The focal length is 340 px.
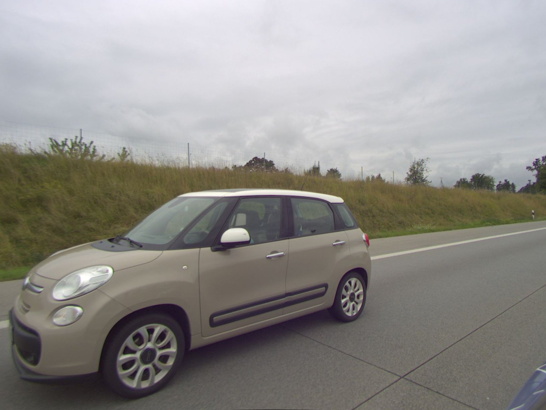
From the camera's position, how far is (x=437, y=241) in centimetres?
1304

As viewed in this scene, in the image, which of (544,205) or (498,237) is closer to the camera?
(498,237)

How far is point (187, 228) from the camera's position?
4441 mm

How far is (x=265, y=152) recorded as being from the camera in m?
21.0

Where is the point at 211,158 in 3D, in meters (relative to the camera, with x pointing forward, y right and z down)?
(18.63, -3.36, -2.45)

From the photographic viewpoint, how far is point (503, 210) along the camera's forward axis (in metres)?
39.4

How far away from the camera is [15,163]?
12158 mm

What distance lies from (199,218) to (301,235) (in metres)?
1.40

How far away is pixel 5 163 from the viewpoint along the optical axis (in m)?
12.0

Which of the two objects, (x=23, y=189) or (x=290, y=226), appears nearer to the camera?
(x=290, y=226)

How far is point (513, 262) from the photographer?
852cm

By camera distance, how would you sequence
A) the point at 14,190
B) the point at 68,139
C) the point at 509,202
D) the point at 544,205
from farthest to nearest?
the point at 544,205 > the point at 509,202 > the point at 68,139 > the point at 14,190

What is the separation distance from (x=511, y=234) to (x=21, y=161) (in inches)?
831

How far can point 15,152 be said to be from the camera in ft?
40.2

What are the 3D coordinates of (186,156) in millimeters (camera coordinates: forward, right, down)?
(17431, -4441, -2410)

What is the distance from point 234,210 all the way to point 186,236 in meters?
0.70

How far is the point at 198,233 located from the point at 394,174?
29.8 meters

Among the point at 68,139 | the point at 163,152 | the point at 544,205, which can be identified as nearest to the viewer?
the point at 163,152

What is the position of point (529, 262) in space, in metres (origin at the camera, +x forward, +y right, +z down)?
(8.59, 6.52, 1.40)

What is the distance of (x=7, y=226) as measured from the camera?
10107mm

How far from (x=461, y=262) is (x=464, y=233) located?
31.7 feet

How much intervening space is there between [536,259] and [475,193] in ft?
119

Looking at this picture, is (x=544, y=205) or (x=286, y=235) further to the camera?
(x=544, y=205)
